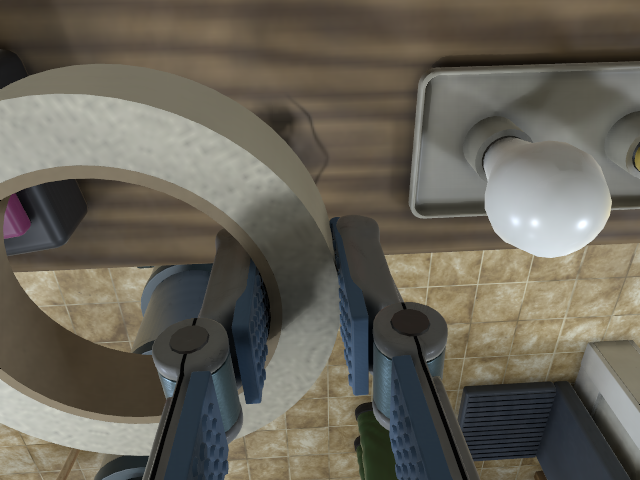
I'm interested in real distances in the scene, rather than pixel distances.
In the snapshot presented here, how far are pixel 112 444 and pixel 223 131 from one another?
106 millimetres

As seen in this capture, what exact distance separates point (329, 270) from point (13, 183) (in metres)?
0.072

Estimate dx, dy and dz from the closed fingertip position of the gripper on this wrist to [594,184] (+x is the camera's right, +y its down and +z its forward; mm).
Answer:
(134, -38, 102)

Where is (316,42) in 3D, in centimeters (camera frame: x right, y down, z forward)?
(-0.2, -11.6, 29.8)

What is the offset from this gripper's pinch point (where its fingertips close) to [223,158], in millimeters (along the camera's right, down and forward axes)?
(-15, -29, -29)

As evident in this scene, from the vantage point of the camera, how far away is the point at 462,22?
0.297 m

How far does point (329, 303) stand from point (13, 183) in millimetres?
76

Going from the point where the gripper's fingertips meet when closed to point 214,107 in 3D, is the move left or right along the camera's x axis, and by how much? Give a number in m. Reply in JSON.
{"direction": "left", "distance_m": 0.019}

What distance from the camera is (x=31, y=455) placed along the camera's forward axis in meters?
1.828

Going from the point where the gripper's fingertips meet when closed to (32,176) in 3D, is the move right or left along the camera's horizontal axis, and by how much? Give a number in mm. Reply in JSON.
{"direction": "left", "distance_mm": 55}

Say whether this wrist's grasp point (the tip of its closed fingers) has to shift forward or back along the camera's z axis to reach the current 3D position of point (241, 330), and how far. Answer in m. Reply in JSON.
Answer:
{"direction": "back", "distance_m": 0.031}

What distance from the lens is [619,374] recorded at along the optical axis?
157.1cm

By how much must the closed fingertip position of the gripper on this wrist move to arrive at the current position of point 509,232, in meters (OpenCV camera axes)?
(0.101, -0.016, 0.120)

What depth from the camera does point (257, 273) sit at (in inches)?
4.89

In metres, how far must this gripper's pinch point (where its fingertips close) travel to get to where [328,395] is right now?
1.705

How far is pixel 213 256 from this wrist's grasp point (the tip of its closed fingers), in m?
0.246

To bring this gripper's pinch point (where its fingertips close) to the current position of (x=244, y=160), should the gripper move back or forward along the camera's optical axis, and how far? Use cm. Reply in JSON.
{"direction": "back", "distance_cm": 2.8}

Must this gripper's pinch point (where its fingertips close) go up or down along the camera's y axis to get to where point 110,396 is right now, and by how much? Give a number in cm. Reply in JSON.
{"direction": "down", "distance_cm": 3.5}

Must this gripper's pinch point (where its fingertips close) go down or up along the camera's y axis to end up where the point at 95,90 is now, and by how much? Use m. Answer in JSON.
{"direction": "up", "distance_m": 0.042}

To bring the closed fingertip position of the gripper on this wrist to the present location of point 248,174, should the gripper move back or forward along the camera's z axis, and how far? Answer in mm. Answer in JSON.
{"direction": "back", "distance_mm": 27}
